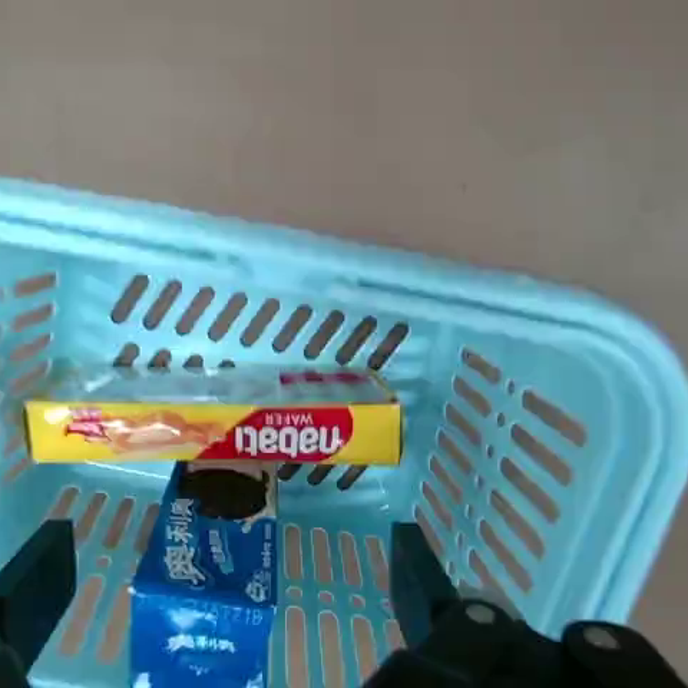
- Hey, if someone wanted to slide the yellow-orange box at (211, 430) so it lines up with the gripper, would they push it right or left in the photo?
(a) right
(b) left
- a
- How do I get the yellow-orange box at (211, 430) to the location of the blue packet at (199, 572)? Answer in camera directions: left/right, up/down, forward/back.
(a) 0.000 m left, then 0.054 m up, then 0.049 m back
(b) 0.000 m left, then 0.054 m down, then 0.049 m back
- b
